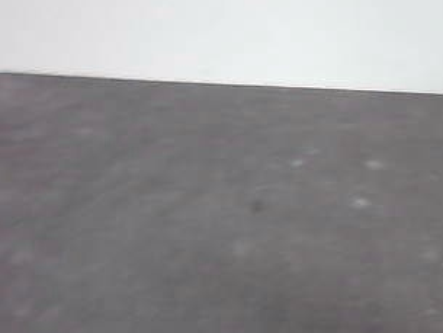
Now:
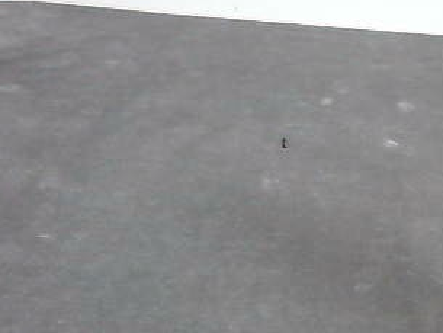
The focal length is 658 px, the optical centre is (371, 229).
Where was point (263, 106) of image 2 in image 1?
[236, 170]
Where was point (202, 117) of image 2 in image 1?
[176, 183]
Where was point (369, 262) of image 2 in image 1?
[343, 325]
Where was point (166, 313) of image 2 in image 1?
out of view
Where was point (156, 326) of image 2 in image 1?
out of view
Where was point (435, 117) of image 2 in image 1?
[404, 175]
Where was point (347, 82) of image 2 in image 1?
[318, 142]
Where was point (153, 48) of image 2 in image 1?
[126, 115]
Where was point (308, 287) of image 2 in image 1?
out of view
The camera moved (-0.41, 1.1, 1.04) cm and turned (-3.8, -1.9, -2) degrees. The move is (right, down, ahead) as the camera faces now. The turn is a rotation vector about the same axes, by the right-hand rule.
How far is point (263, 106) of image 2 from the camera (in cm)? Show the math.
Same point in image 1: (236, 170)
Lens distortion: small
Corrected for the turn = (236, 170) rotated by (3.8, 1.9, 2) degrees = (260, 122)
Disparity in y = 122 − 106 = 16 px
Pixels from centre = 122 − 229 = -107 px
Depth = (focal length × move down − pixels from centre × move ahead) ÷ disparity = (658 × 1.1 − (-107) × 1.04) ÷ 16 = (723.8 − (-111.28)) ÷ 16 = 835.08 ÷ 16 = 52.2 cm
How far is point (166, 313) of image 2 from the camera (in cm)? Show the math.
Same point in image 1: out of view, so can't triangulate
Depth ≈ 31.3 cm
